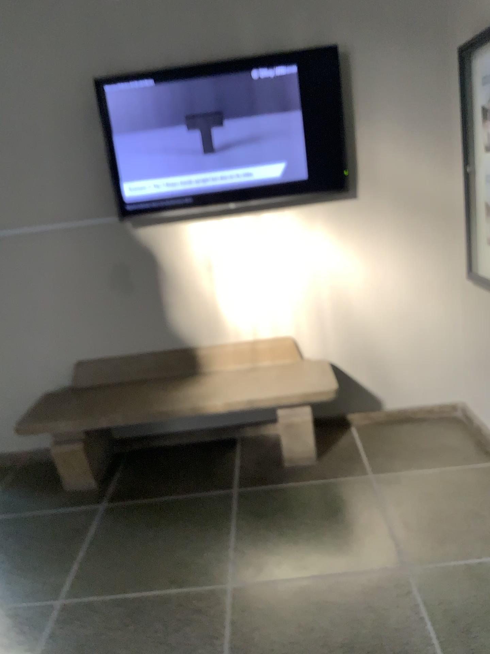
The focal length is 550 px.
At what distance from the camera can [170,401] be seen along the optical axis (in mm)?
2906

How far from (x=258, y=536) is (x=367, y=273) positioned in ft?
5.19

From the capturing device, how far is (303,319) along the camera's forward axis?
10.7 ft

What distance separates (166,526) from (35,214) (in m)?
1.85

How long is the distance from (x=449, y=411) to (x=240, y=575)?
5.70ft

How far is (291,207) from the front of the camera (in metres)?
3.07

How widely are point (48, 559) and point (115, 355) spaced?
1.22 m

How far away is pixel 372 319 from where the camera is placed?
3.25 m

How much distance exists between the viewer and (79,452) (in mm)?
3219

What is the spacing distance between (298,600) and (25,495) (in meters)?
1.78

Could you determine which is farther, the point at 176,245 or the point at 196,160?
the point at 176,245

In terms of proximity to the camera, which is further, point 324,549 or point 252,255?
point 252,255

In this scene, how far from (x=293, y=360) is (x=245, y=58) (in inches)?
65.7

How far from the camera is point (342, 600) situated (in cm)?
201

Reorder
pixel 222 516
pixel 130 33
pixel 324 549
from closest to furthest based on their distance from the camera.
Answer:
pixel 324 549
pixel 222 516
pixel 130 33

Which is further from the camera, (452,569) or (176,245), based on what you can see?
(176,245)

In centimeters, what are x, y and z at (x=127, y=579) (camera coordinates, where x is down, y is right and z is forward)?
(105, -49, 227)

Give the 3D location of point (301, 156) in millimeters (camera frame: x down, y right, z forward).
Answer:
(-899, 294, 2928)

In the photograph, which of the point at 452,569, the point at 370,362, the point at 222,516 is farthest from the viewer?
the point at 370,362

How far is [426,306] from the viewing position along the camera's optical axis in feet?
10.6

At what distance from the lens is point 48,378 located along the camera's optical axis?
3371 millimetres

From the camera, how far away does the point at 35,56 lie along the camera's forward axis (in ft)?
9.52

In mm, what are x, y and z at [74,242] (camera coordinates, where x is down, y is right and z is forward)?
(-473, -988, 3162)
